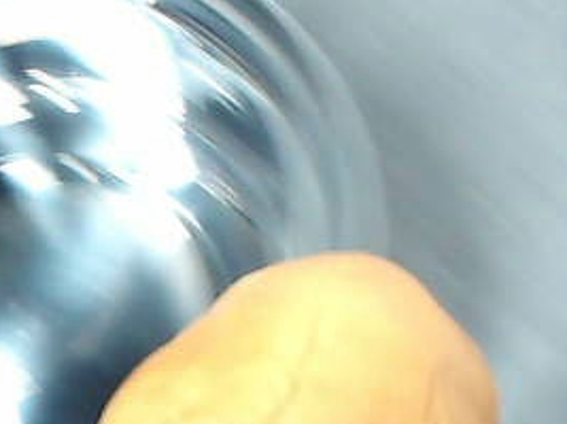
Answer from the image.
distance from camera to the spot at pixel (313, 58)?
30.2 centimeters
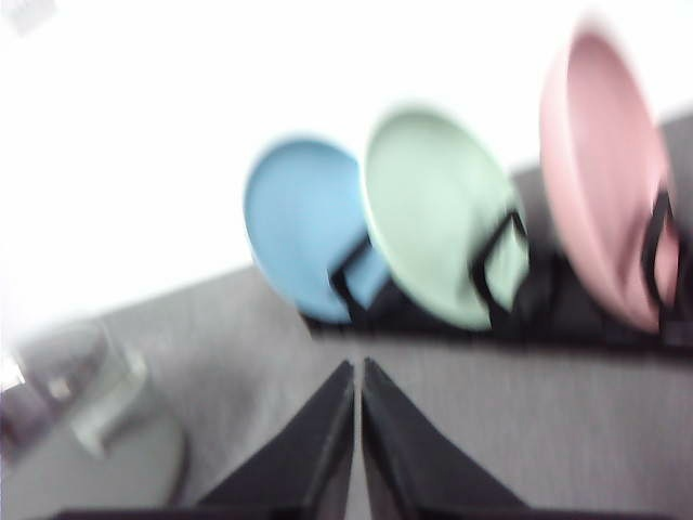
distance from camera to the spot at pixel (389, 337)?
48.7 centimeters
